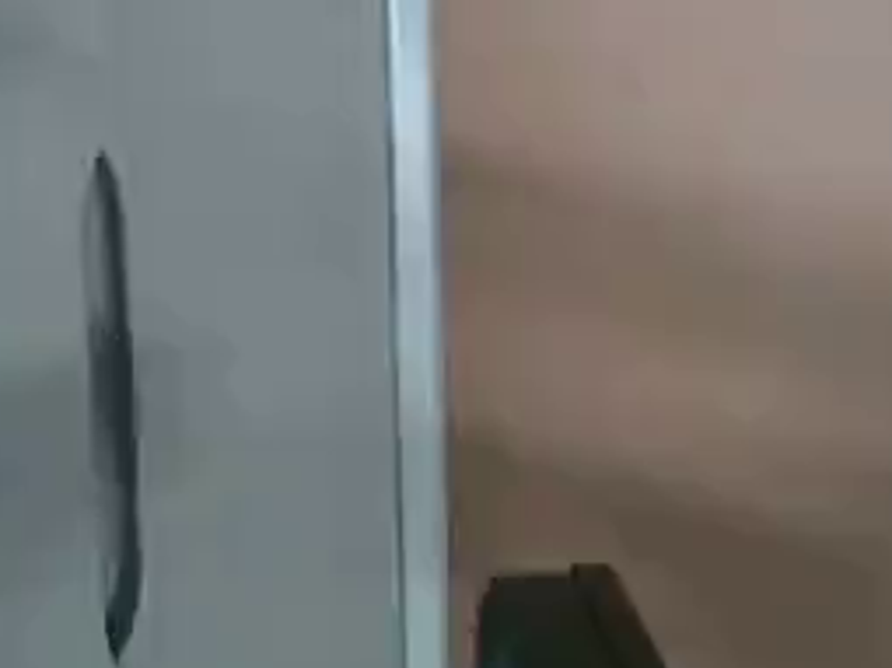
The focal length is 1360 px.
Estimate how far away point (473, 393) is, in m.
0.401
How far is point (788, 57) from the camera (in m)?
0.349
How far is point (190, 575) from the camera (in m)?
0.291
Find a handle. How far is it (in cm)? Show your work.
Position in the image: (113, 393)
Edge pixels: (100, 155), (127, 644)
Span in pixels = √((127 − 100)² + (644 − 155)²) = 490 px
Physical span ≈ 9.8 cm
Depth = focal length × physical span / span in pixels = 1360 × 9.8 / 490 = 27.2 cm
